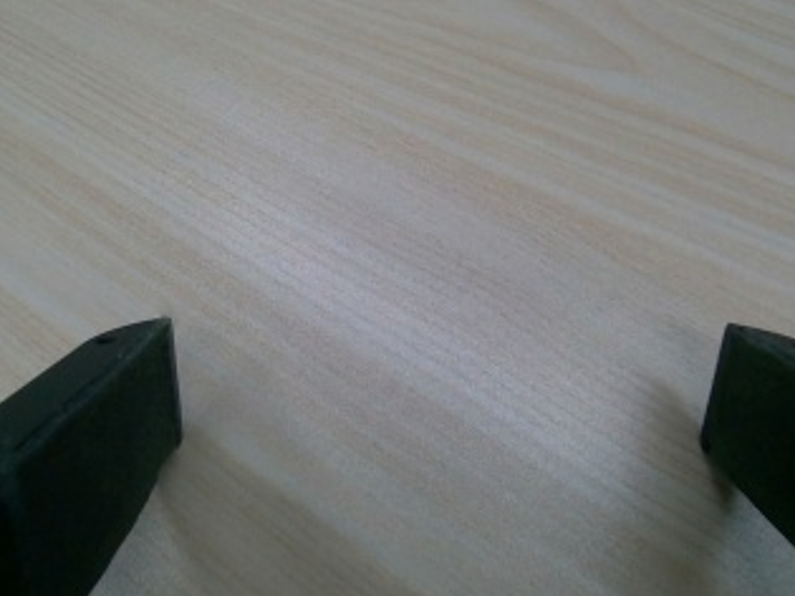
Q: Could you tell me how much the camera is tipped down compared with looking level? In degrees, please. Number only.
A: 64
